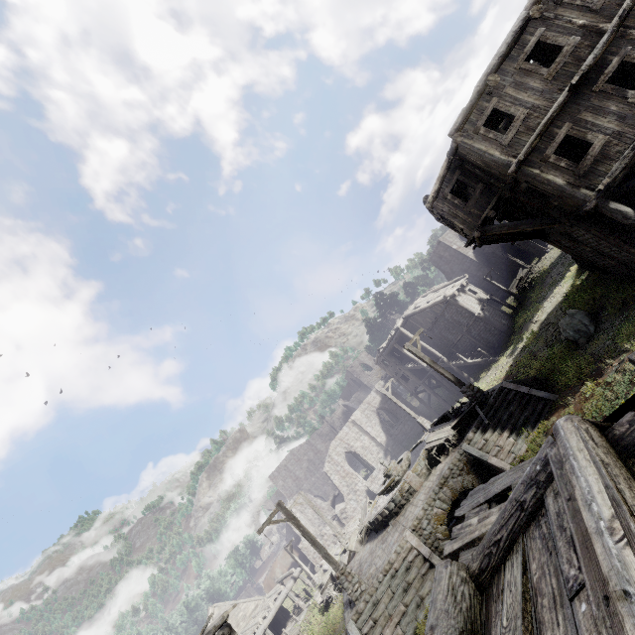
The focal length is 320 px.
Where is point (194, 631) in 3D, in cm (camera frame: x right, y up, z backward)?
(-2281, -5845, -5909)

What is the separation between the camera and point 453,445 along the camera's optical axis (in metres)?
15.2

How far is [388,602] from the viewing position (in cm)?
1152

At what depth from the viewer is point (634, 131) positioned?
10.3m

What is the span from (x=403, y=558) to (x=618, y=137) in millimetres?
16710

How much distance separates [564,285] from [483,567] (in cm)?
2688

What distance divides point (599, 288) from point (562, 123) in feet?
33.2

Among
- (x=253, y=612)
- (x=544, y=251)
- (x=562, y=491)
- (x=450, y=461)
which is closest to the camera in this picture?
(x=562, y=491)

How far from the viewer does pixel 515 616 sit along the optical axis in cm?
247

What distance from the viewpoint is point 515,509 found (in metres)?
3.21

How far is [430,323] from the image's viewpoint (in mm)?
34125

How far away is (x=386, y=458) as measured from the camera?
124 feet

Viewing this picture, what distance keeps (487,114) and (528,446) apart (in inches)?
513

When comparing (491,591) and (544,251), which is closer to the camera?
(491,591)

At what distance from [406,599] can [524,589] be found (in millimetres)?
11717

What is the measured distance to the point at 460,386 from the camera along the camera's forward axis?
16.1 metres

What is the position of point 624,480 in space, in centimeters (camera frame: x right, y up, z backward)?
(209, -111, -216)

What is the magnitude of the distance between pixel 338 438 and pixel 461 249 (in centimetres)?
2929

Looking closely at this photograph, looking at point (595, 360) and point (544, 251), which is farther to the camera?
point (544, 251)

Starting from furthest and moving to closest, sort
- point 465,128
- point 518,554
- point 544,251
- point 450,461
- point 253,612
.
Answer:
point 544,251 → point 253,612 → point 450,461 → point 465,128 → point 518,554

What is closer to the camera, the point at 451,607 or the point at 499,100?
the point at 451,607

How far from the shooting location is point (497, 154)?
1214cm

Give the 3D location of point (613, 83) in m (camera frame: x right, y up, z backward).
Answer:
(11.32, 8.93, -12.13)
